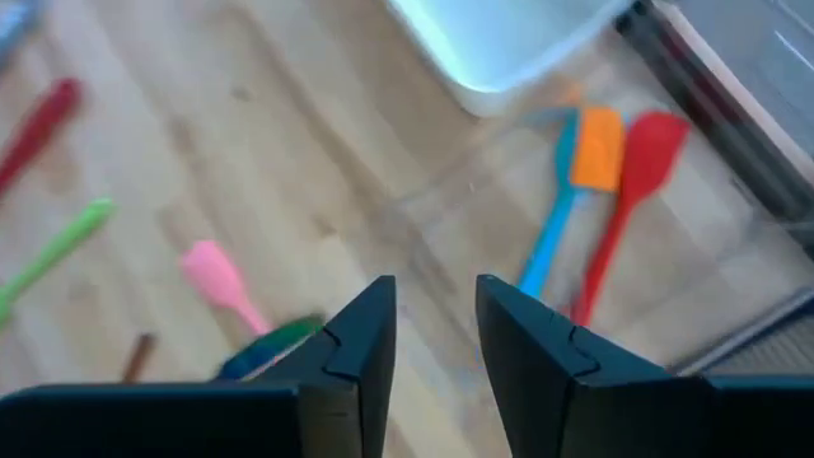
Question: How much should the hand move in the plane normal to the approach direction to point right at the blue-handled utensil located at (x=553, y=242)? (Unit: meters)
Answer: Right 0.099 m; down 0.063 m

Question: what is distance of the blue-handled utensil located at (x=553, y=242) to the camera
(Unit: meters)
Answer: 0.306 m

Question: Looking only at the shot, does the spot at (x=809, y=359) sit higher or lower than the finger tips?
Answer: Lower

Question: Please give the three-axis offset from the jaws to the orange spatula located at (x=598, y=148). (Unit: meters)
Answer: Right 0.130 m; up 0.003 m; forward 0.206 m

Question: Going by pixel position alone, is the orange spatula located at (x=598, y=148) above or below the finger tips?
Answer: Above

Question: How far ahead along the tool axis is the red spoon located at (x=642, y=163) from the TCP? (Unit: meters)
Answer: 0.197 m

